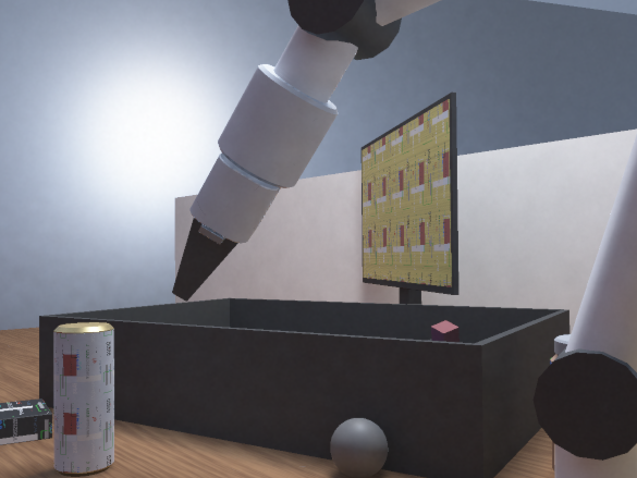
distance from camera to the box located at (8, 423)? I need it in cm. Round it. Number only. 67
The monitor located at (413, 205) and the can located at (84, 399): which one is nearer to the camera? can
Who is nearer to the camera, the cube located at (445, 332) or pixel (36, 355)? cube located at (445, 332)
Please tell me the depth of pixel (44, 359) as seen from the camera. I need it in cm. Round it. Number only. 84
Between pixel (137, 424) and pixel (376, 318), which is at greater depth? pixel (376, 318)
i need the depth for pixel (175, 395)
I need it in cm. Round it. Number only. 72
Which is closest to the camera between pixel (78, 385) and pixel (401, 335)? pixel (78, 385)
